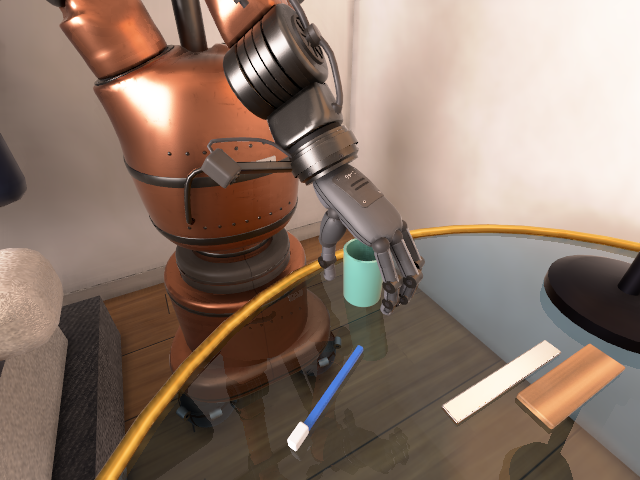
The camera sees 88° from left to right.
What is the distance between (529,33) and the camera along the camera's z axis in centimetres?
84.1

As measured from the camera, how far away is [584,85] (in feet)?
2.523

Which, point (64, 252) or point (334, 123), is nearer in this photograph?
point (334, 123)

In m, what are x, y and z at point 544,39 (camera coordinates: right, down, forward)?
(0.556, -0.497, 0.815)

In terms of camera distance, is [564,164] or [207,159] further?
[564,164]

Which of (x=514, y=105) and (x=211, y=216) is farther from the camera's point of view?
(x=514, y=105)

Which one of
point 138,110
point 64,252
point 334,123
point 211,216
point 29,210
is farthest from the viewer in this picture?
point 64,252

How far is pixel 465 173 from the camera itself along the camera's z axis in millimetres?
1131

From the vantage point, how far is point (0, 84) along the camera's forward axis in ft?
3.314

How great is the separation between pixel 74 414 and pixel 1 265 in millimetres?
537

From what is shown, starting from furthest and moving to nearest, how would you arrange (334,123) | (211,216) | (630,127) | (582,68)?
(582,68) > (630,127) > (211,216) > (334,123)

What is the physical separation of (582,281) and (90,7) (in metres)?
0.832

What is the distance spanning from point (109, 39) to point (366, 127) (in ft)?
3.927

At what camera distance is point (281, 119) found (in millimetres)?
283

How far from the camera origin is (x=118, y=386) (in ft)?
3.590

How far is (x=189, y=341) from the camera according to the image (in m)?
0.918

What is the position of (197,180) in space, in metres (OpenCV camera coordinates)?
(-0.221, -0.107, 0.592)

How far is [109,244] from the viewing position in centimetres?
139.7

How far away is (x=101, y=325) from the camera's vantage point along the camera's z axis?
43.91 inches

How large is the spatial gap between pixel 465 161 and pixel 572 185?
1.101 ft

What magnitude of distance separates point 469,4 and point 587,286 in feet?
2.948

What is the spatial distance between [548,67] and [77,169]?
152.6cm

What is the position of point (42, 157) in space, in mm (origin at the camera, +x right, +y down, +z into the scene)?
(-967, -287, 1146)
